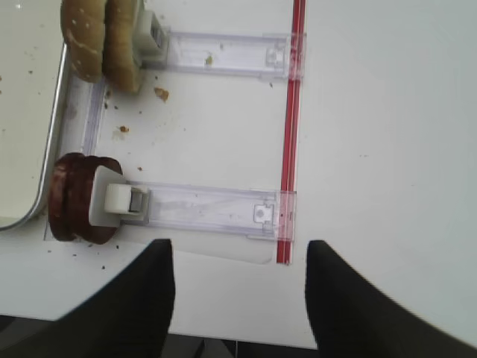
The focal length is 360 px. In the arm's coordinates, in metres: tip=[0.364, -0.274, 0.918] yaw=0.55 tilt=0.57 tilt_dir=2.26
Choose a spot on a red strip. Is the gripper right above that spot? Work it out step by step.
Red strip: pixel (284, 250)
Where the gripper would land: (256, 250)
Error right in the image ≈ 0.021 m
Error up in the image ≈ 0.000 m
Image right, in the arm's axes = (cos(yaw), sin(yaw)) = (cos(0.55), sin(0.55)) = (0.853, 0.523)
Image up, in the arm's axes = (-sin(yaw), cos(yaw)) = (-0.523, 0.853)
Move = error right · image right + error up · image up = 0.021 · (0.853, 0.523) + 0.000 · (-0.523, 0.853) = (0.018, 0.011) m
New position = tip + move = (0.364, -0.274) + (0.018, 0.011) = (0.382, -0.263) m
Length of the move = √(0.018² + 0.011²) = 0.021 m
Lined up (within 0.02 m)? 0.021 ≥ 0.02, so no
